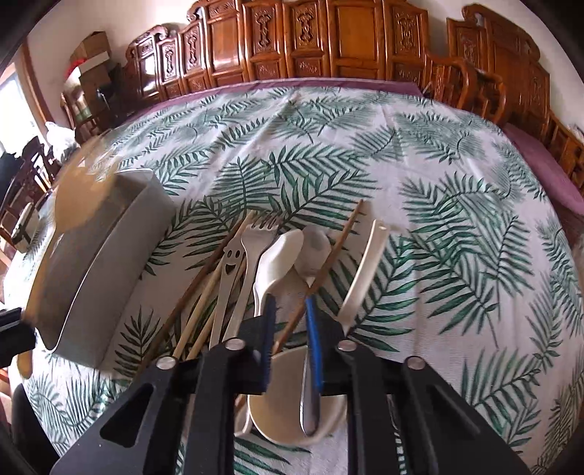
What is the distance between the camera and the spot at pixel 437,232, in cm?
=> About 17.0cm.
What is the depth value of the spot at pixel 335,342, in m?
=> Somewhere near 0.082m.
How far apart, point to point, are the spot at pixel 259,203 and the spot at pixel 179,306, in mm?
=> Best guess: 120mm.
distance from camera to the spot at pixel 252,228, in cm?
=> Close to 18.0cm.
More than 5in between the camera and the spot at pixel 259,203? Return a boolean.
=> true
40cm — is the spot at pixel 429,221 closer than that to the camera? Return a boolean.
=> true
